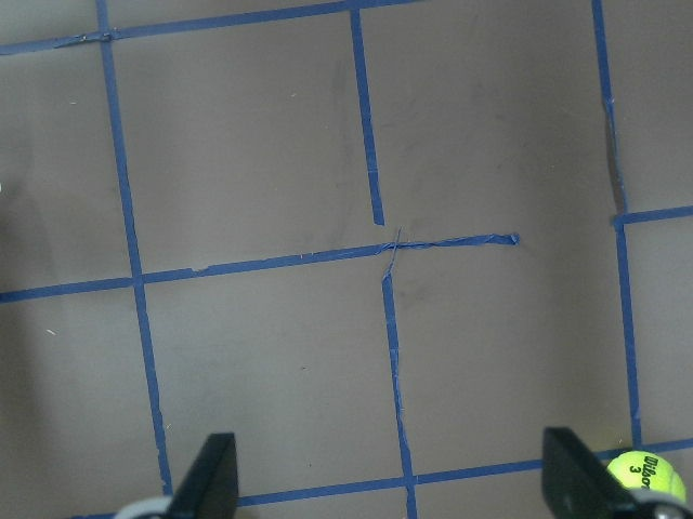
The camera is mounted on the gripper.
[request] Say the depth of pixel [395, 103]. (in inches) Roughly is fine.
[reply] That's 19 in.
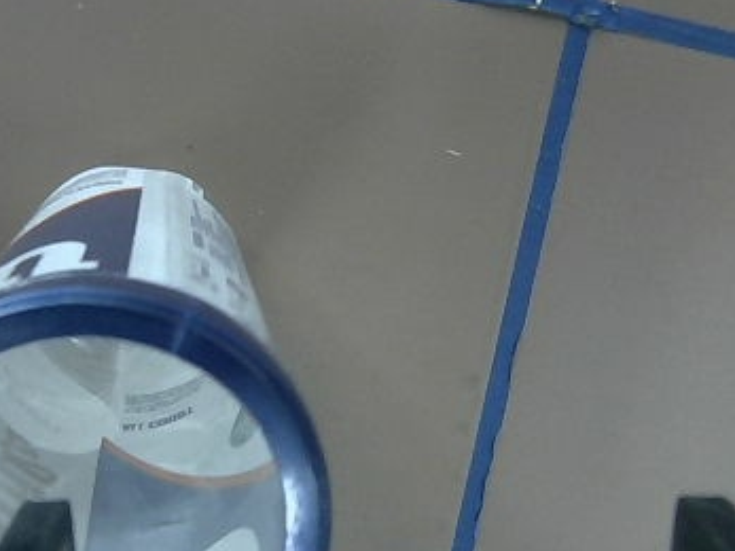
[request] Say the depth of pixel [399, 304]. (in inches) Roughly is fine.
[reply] That's 15 in.
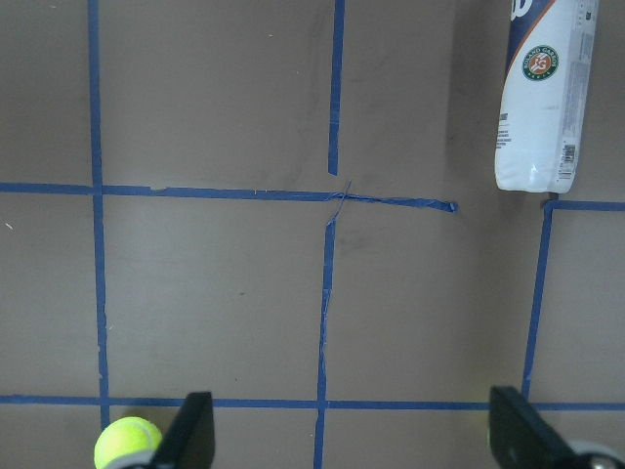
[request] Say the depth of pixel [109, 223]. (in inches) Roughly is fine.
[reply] That's 19 in.
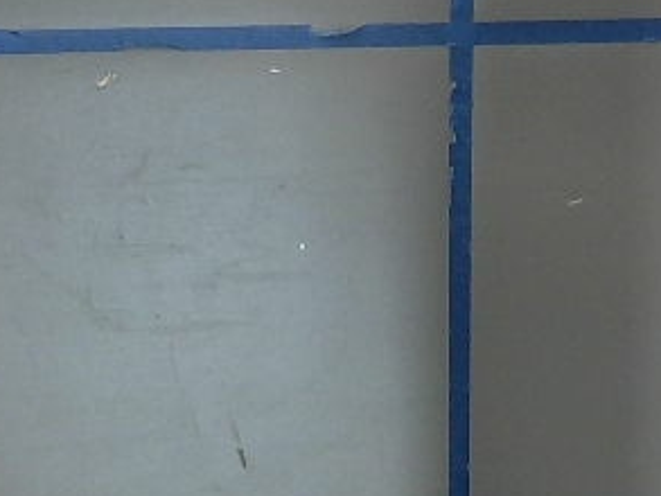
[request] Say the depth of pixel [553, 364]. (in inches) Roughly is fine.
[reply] That's 19 in.
